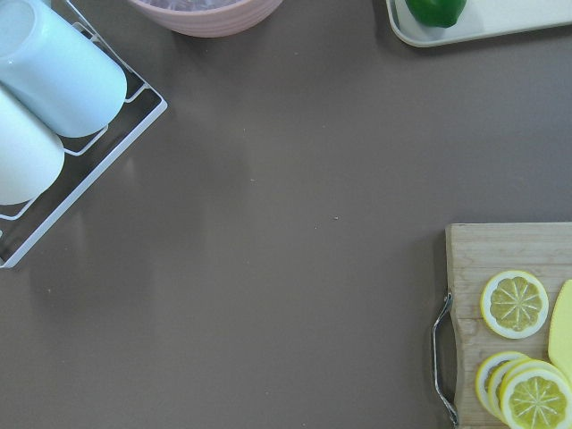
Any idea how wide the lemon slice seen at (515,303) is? 5.9 cm
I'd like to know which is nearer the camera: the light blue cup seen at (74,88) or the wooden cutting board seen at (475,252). the light blue cup
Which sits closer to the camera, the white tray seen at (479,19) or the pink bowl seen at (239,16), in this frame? the pink bowl
